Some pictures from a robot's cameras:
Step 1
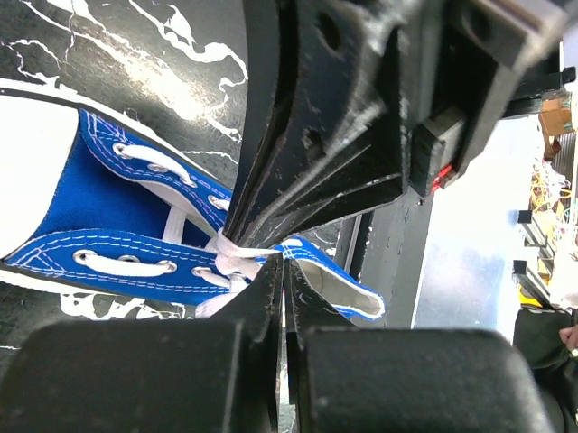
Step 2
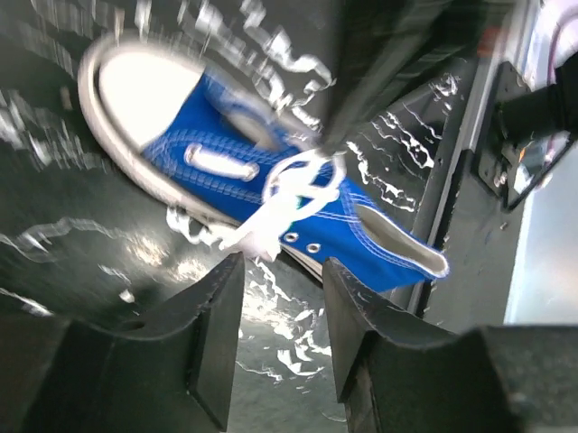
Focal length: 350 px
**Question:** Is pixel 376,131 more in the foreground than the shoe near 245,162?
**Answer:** No

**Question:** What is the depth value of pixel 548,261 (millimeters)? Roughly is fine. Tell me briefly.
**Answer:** Pixel 548,261 sits 459 millimetres from the camera.

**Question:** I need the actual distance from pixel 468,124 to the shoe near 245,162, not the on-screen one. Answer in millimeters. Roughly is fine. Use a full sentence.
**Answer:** distance from pixel 468,124 to the shoe near 245,162 is roughly 342 millimetres

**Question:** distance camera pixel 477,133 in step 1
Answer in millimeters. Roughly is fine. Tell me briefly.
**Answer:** Pixel 477,133 in step 1 is at a depth of 101 millimetres.

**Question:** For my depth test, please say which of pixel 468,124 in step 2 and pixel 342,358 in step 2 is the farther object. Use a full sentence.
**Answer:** Of pixel 468,124 in step 2 and pixel 342,358 in step 2, the camera is farther from pixel 468,124 in step 2.

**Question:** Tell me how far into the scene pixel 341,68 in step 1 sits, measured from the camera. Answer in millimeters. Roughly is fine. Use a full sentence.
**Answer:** Seen from the camera, pixel 341,68 in step 1 lies at a depth of 70 millimetres.

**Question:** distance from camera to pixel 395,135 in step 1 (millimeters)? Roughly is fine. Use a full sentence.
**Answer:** As far as I can tell, pixel 395,135 in step 1 is 99 millimetres from the camera.

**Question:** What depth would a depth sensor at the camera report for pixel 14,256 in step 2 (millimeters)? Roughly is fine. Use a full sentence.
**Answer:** The distance from the camera to pixel 14,256 in step 2 is 187 millimetres.

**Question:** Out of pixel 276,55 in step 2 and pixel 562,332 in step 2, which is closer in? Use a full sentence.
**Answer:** Depth-wise, of pixel 276,55 in step 2 and pixel 562,332 in step 2, the nearer is pixel 562,332 in step 2.

